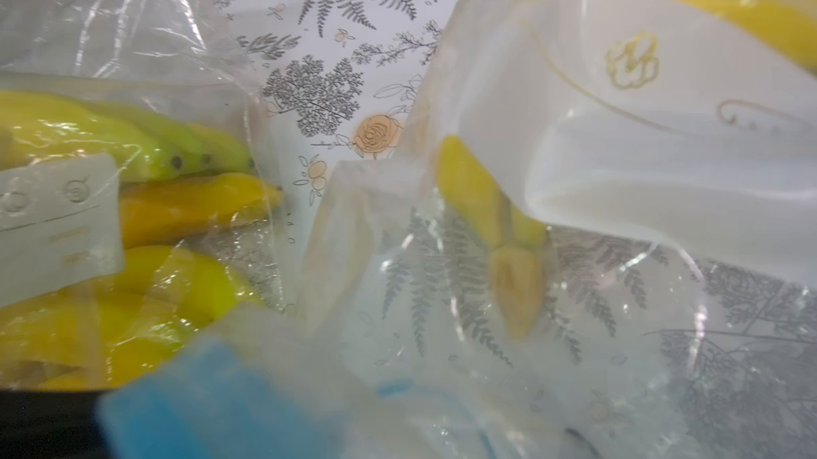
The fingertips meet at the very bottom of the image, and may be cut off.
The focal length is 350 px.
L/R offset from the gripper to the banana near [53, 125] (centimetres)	18 to the left
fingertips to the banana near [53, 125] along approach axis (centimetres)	10
